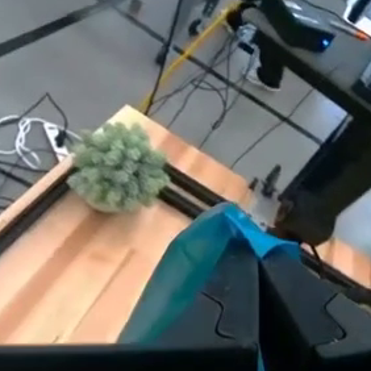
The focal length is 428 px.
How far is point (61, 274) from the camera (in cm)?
60.0
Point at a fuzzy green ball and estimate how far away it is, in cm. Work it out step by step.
Position in the image: (116, 163)
Opposite edges: (82, 134), (151, 203)
Apparent size = sqrt((151 - 82)^2 + (203 - 134)^2) = 98 px
Physical size ≈ 14.7 cm
Distance = focal length * physical size / apparent size = 428 * 14.7 / 98 = 64.2 cm
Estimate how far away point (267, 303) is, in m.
0.08
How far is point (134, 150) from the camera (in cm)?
63.5
